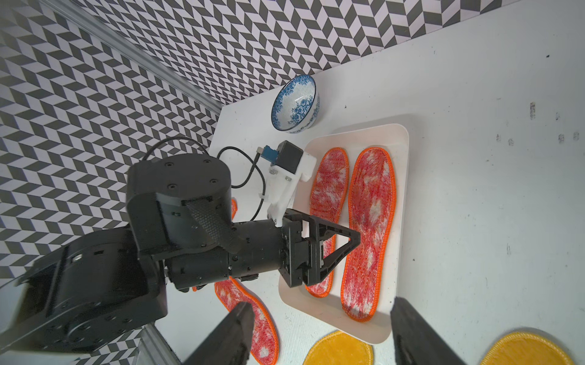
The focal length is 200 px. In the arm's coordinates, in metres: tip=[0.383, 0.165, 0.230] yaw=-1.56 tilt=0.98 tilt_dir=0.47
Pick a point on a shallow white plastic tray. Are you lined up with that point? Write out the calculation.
Shallow white plastic tray: pixel (388, 136)
Spot straight below the gripper: (402, 289)
Error right in the image ≈ 0.016 m (as if seen from straight overhead; perspective puts the point's pixel left of the landing spot)
Error up in the image ≈ 0.202 m
Image right, in the arm's axes = (cos(yaw), sin(yaw)) = (cos(-1.56), sin(-1.56)) = (0.011, -1.000)
Image up, in the arm's axes = (-sin(yaw), cos(yaw)) = (1.000, 0.011)
Move = error right * image right + error up * image up = 0.016 * (0.011, -1.000) + 0.202 * (1.000, 0.011) = (0.202, -0.014) m
Target = tip + move = (0.383, 0.165) + (0.202, -0.014) = (0.585, 0.151) m
Distance to move = sqrt(0.202^2 + (-0.014)^2) = 0.202 m
Lined up (within 0.02 m)? 0.202 >= 0.02, so no
